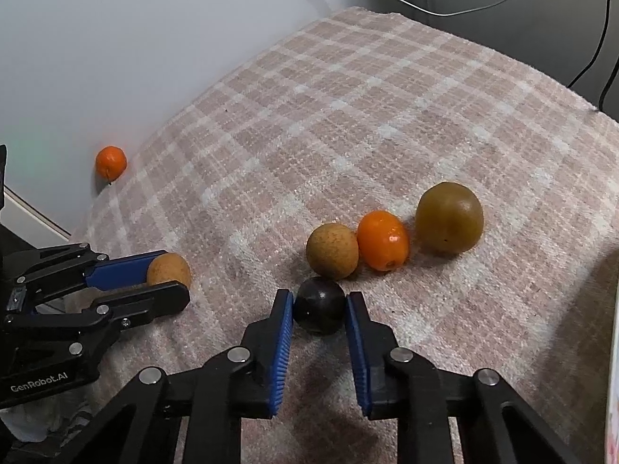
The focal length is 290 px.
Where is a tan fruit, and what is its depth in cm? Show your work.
Pixel: (332, 255)
Edge pixels: (305, 251), (358, 251)
Size in the image = 358 - 305 = 53 px
True size ≈ 2.3 cm
Depth = focal length * true size / size in the image = 290 * 2.3 / 53 = 12.6 cm
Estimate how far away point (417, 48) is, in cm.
22.0
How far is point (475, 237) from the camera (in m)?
0.114
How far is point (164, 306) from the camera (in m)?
0.136
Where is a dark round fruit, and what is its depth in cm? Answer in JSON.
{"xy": [319, 302], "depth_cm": 11.4}
